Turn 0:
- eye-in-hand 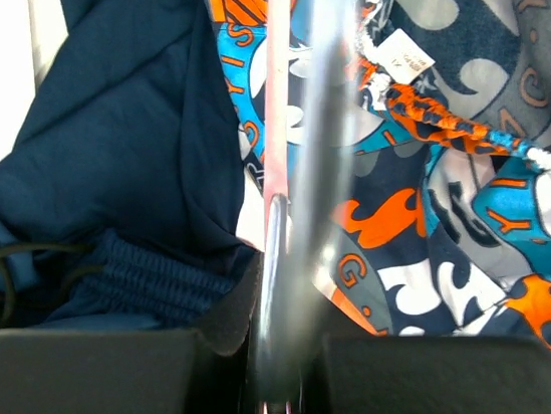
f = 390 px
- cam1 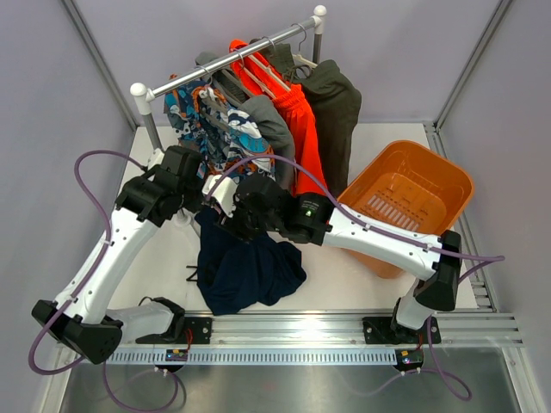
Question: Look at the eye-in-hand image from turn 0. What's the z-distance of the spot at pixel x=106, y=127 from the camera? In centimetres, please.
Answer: 31.9

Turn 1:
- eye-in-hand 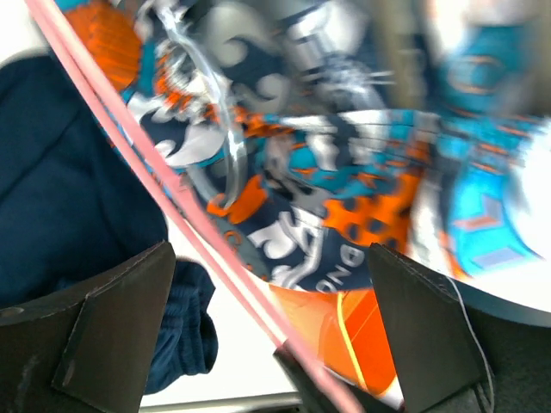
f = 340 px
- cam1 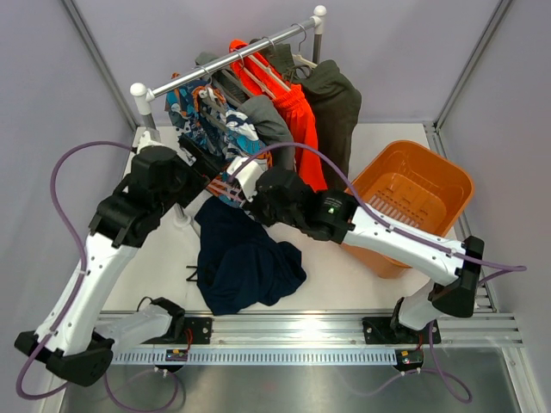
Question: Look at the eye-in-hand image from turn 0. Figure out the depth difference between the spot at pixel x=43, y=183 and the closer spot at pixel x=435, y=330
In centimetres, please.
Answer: 8.7

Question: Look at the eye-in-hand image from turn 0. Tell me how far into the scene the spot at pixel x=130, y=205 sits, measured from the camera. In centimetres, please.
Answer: 34.2

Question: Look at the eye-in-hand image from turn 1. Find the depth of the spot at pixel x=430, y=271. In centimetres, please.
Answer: 10.8

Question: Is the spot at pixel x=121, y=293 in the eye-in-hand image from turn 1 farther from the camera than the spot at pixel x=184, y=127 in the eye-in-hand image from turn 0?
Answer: no

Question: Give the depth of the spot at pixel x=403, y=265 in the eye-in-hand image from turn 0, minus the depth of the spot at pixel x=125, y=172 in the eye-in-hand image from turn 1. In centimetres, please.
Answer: -17.6

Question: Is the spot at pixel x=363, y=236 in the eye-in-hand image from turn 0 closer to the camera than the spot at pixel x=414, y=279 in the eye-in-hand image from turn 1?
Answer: no

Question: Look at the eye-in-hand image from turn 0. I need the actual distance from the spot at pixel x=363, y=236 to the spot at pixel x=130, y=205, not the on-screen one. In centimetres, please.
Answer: 21.0

